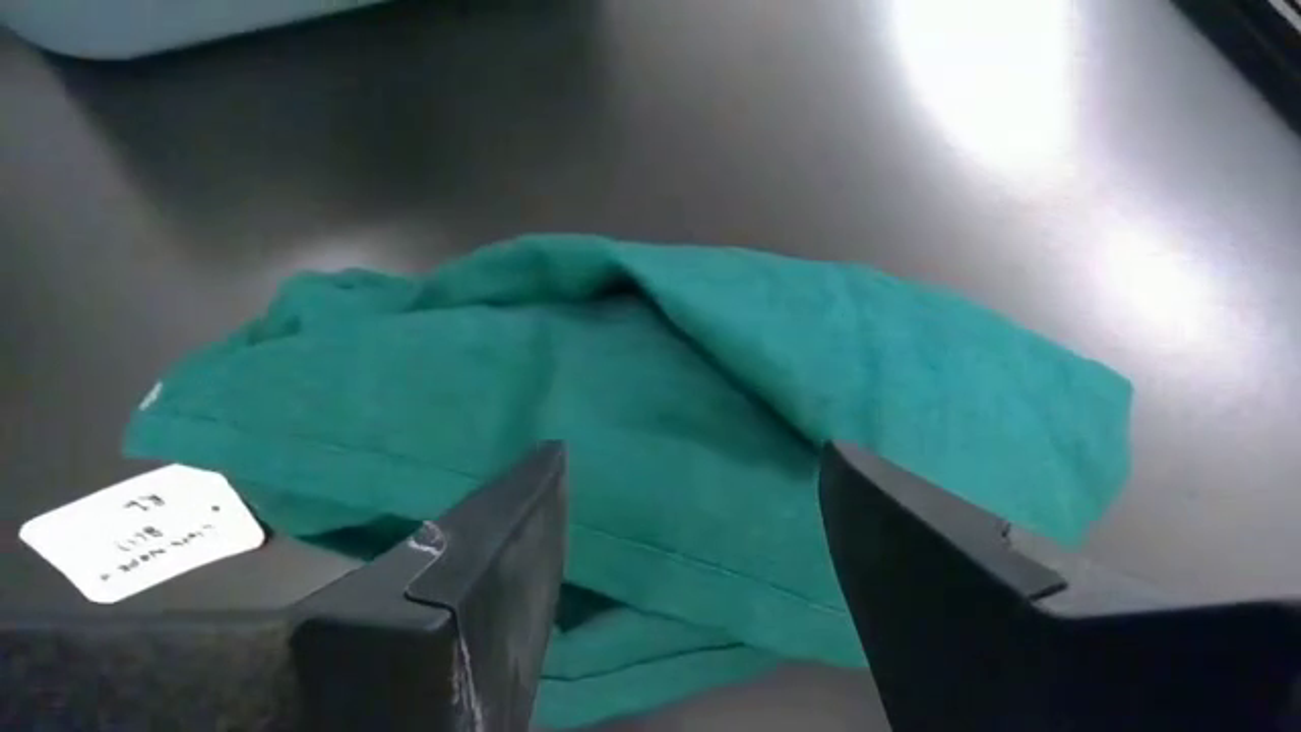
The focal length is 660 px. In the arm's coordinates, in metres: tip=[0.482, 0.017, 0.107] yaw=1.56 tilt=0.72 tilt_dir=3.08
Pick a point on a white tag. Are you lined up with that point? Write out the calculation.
White tag: at (165, 521)
Spot straight below the gripper: (679, 524)
Offset right in the picture ≈ -0.152 m
Offset up in the picture ≈ 0.003 m
Picture right, in the arm's axes = (cos(yaw), sin(yaw)) = (cos(1.56), sin(1.56)) = (0.011, 1.000)
Picture up, in the arm's axes = (-sin(yaw), cos(yaw)) = (-1.000, 0.011)
Move = offset right × picture right + offset up × picture up = -0.152 × (0.011, 1.000) + 0.003 × (-1.000, 0.011) = (-0.005, -0.152) m
Goal = tip + move = (0.482, 0.017) + (-0.005, -0.152) = (0.477, -0.135) m
Distance to move = √((-0.005)² + (-0.152)²) = 0.152 m
Lined up (within 0.02 m)? 0.152 ≥ 0.02, so no
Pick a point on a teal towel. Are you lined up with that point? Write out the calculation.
Teal towel: at (694, 358)
Spot straight below the gripper: (679, 524)
Offset right in the picture ≈ 0.004 m
Offset up in the picture ≈ 0.044 m
Picture right, in the arm's axes = (cos(yaw), sin(yaw)) = (cos(1.56), sin(1.56)) = (0.011, 1.000)
Picture up, in the arm's axes = (-sin(yaw), cos(yaw)) = (-1.000, 0.011)
Move = offset right × picture right + offset up × picture up = 0.004 × (0.011, 1.000) + 0.044 × (-1.000, 0.011) = (-0.044, 0.004) m
Goal = tip + move = (0.482, 0.017) + (-0.044, 0.004) = (0.438, 0.021) m
Distance to move = √((-0.044)² + 0.004²) = 0.044 m
Lined up (within 0.02 m)? 0.044 ≥ 0.02, so no
